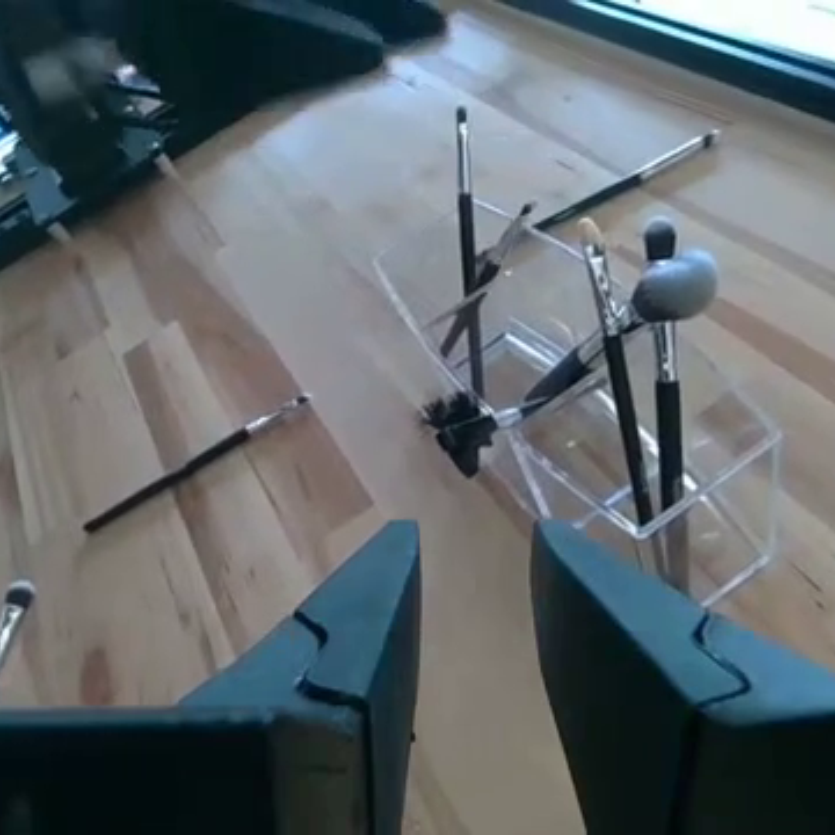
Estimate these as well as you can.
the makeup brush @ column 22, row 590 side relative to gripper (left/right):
Left
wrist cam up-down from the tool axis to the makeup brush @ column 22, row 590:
Down: 16.9 cm
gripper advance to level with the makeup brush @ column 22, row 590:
24.3 cm
